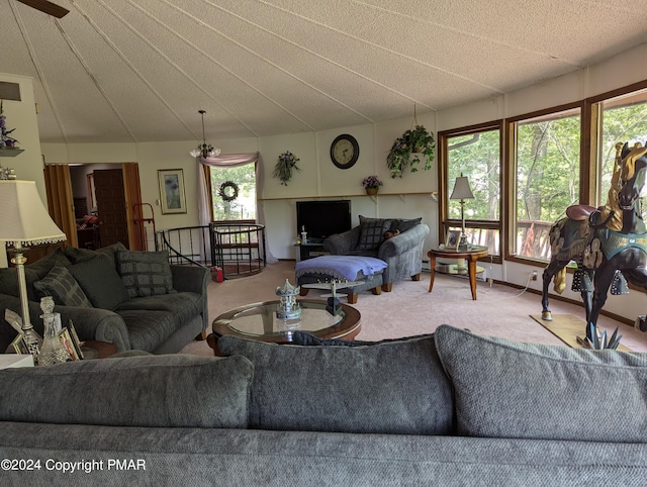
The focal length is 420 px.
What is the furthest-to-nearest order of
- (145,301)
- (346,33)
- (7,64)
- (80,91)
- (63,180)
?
(63,180)
(80,91)
(7,64)
(346,33)
(145,301)

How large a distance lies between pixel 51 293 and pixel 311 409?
222cm

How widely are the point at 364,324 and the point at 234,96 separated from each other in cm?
365

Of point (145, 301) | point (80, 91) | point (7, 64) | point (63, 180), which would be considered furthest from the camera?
point (63, 180)

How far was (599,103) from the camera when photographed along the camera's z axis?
3.94 meters

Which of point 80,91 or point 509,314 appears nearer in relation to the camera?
point 509,314

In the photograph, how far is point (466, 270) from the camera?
5047 mm

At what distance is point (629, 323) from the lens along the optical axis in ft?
11.9

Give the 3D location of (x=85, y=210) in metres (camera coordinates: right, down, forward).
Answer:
(-6.10, -0.84, 10.69)

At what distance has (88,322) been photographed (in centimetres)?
217

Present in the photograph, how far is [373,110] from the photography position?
606cm

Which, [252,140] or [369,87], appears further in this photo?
[252,140]

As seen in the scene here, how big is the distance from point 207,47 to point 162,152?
4.44m

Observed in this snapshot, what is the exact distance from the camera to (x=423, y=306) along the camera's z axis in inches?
173

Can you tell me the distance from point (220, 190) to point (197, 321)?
520cm

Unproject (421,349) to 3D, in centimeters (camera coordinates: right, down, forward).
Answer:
(21, 23, 90)

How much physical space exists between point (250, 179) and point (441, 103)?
13.1 feet

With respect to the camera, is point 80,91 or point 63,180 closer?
point 80,91

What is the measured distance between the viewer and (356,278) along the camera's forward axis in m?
4.65

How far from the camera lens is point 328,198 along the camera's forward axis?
24.1 ft

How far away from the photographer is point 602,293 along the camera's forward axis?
2.94 metres

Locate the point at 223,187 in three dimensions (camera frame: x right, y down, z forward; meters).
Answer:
(-1.96, -1.10, 8.20)

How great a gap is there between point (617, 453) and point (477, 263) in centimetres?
520
